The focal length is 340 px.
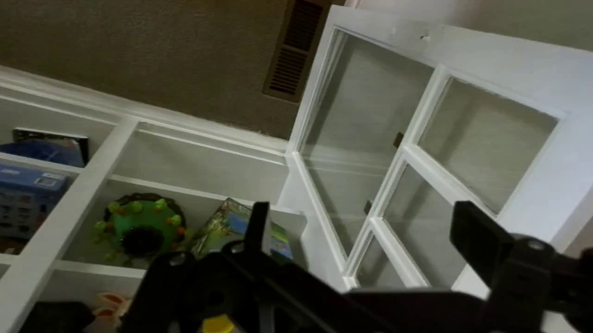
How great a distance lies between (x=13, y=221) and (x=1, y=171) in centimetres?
10.7

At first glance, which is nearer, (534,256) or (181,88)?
(534,256)

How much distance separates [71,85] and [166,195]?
54.7cm

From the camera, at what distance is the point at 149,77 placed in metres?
1.081

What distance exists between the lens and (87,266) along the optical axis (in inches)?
21.51

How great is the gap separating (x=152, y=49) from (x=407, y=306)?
114.2 centimetres

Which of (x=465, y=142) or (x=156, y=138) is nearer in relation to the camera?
(x=465, y=142)

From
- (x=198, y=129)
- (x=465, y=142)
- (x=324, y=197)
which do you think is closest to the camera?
(x=465, y=142)

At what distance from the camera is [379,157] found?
0.729m

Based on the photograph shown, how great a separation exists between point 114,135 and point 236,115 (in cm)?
41.2

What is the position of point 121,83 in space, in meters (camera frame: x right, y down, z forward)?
(-0.560, -0.270, 1.073)

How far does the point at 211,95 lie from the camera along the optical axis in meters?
1.147

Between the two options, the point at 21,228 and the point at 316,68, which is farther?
the point at 316,68

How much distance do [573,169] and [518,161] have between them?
7.9cm

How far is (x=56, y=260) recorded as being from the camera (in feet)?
1.691

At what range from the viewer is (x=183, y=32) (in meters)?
1.041

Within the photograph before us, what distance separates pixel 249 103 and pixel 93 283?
77.9 cm

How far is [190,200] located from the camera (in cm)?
84.0

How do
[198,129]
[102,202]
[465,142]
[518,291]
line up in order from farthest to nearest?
[198,129]
[102,202]
[465,142]
[518,291]

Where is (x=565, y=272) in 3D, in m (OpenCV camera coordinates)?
(0.087, 0.034, 0.111)

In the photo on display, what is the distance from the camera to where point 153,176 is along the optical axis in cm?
111.8

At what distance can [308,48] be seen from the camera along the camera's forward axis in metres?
1.144

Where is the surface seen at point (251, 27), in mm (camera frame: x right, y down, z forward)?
(-150, -447, 1076)
